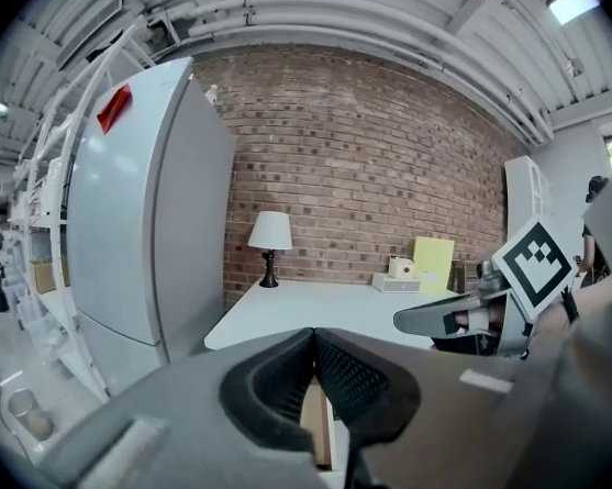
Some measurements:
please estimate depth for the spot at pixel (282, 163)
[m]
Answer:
0.889 m
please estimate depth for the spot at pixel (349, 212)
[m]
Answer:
0.916 m
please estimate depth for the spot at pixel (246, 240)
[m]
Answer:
0.908 m
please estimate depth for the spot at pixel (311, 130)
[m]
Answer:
0.881 m
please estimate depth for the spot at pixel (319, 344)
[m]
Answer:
0.094 m
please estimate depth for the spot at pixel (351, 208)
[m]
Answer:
0.914 m
